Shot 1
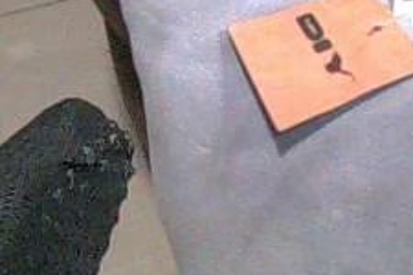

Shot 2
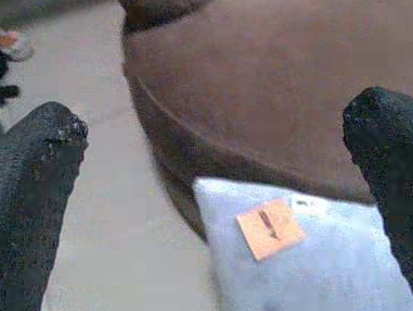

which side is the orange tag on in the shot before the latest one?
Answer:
Right
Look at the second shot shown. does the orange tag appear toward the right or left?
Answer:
Right
